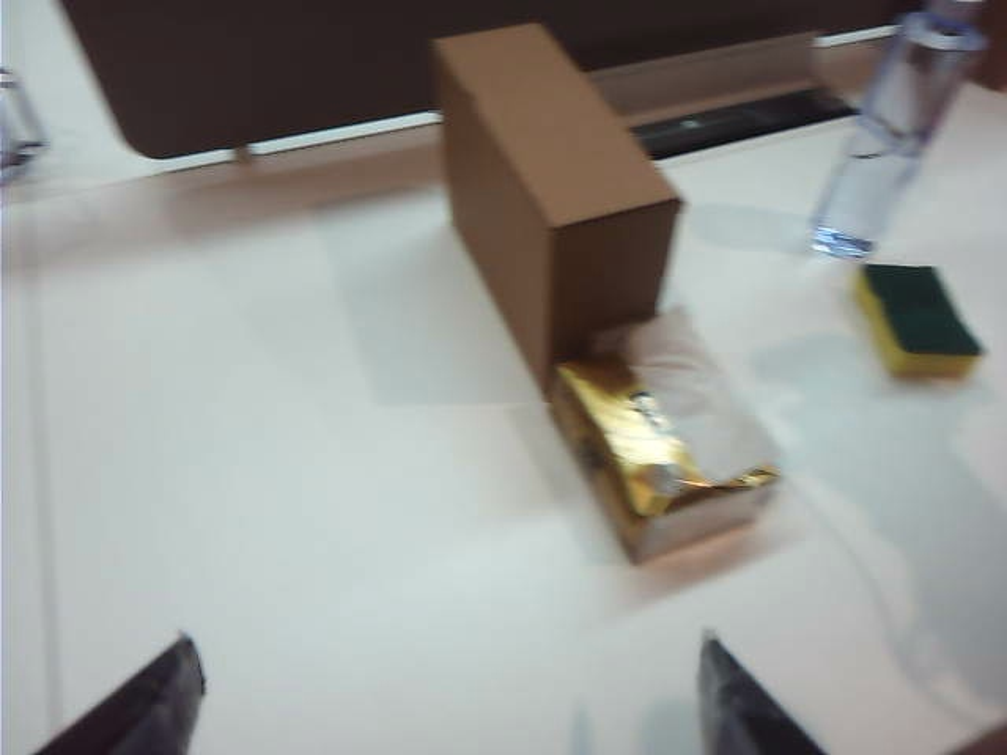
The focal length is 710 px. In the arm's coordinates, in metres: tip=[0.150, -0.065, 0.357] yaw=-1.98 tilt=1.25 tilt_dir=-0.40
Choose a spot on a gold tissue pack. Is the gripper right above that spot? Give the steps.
Gold tissue pack: at (677, 480)
Going straight down, the gripper lands: below the picture
Error right in the picture: about 0.103 m
Error up in the picture: about 0.221 m
Picture right, in the arm's axes = (cos(yaw), sin(yaw)) = (cos(-1.98), sin(-1.98)) = (-0.398, -0.917)
Picture up, in the arm's axes = (-sin(yaw), cos(yaw)) = (0.917, -0.398)
Move = error right * picture right + error up * picture up = 0.103 * (-0.398, -0.917) + 0.221 * (0.917, -0.398) = (0.162, -0.182) m
New position = tip + move = (0.150, -0.065) + (0.162, -0.182) = (0.312, -0.247) m
Length of the move = sqrt(0.162^2 + (-0.182)^2) = 0.244 m
Lined up (within 0.02 m)? 0.244 >= 0.02, so no
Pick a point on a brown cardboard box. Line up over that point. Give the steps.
Brown cardboard box: at (564, 211)
Going straight down, the gripper lands: below the picture
Error right in the picture: about 0.030 m
Error up in the picture: about 0.333 m
Picture right, in the arm's axes = (cos(yaw), sin(yaw)) = (cos(-1.98), sin(-1.98)) = (-0.398, -0.917)
Picture up, in the arm's axes = (-sin(yaw), cos(yaw)) = (0.917, -0.398)
Move = error right * picture right + error up * picture up = 0.030 * (-0.398, -0.917) + 0.333 * (0.917, -0.398) = (0.293, -0.160) m
New position = tip + move = (0.150, -0.065) + (0.293, -0.160) = (0.443, -0.225) m
Length of the move = sqrt(0.293^2 + (-0.160)^2) = 0.334 m
Lined up before moving (within 0.02 m)? 0.334 >= 0.02, so no
